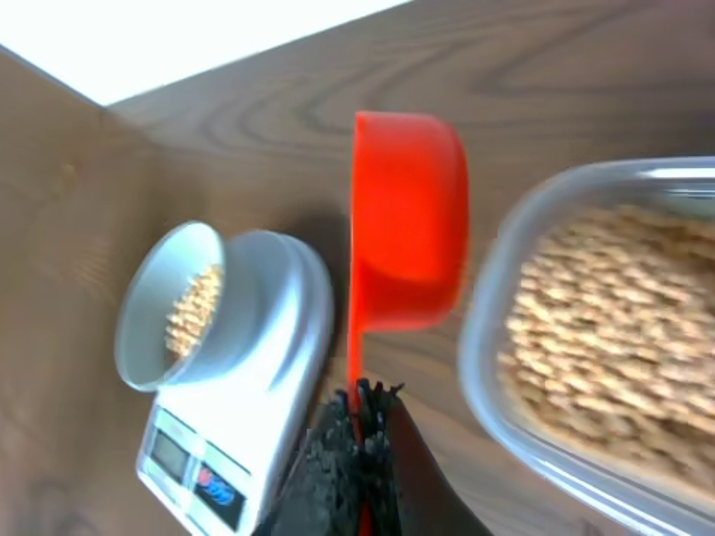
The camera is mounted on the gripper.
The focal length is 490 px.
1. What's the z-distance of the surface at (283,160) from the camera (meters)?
0.467 m
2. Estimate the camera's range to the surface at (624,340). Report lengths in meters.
0.179 m
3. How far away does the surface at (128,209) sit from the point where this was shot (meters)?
0.677 m
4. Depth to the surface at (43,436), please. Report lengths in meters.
0.573 m
